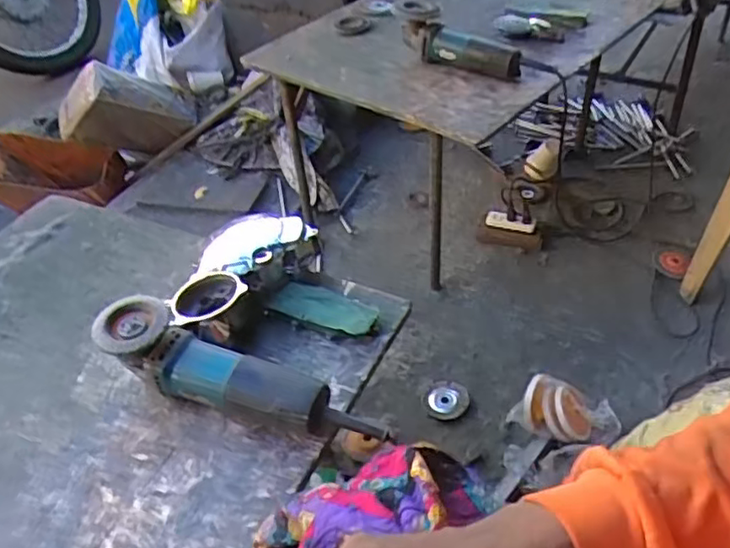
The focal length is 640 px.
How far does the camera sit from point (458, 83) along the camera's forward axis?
135.6 centimetres

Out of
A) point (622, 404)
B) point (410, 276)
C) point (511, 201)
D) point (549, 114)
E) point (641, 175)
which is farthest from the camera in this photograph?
point (549, 114)

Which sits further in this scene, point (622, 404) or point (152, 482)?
point (622, 404)

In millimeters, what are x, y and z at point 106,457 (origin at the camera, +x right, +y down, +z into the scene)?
(-287, 203, 709)

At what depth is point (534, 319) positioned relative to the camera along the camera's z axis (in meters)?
1.376

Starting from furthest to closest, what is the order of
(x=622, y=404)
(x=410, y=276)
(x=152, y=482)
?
(x=410, y=276)
(x=622, y=404)
(x=152, y=482)

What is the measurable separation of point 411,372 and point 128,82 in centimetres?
138.2

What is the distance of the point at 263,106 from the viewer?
1993 mm

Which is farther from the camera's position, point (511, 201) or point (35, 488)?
point (511, 201)

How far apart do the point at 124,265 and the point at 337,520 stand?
0.679 meters

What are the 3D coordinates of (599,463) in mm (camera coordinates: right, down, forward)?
(136, 109, 369)

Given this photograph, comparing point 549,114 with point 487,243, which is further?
point 549,114

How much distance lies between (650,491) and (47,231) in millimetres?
1028

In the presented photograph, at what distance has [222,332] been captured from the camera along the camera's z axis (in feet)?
2.548

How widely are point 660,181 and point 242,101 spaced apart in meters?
1.384

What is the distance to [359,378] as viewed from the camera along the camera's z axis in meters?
0.753

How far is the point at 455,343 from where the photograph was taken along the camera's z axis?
134.6cm

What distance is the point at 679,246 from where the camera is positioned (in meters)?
1.619

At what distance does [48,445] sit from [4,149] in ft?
6.291

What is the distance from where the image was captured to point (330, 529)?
16.81 inches

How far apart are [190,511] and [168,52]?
2009 millimetres

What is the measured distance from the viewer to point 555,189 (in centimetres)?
183.5

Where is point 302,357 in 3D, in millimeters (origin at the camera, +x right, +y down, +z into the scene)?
(-78, 104, 792)
